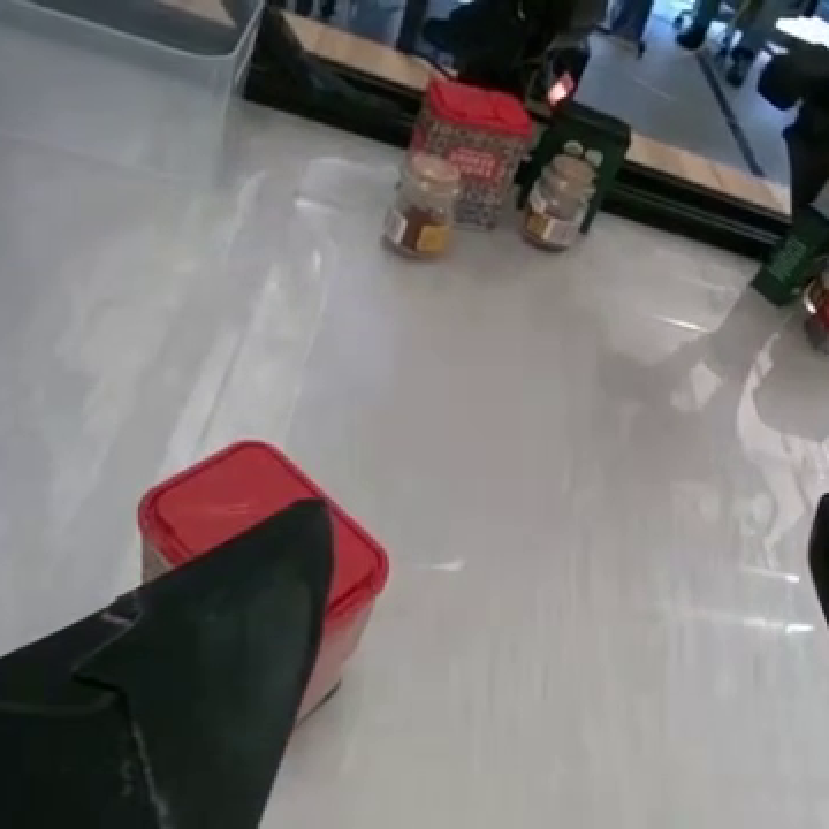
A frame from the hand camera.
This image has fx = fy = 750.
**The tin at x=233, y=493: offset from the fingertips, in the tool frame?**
left: 9.5 cm, then down: 4.4 cm, then forward: 10.1 cm

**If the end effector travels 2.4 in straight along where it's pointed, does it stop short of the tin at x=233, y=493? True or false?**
true

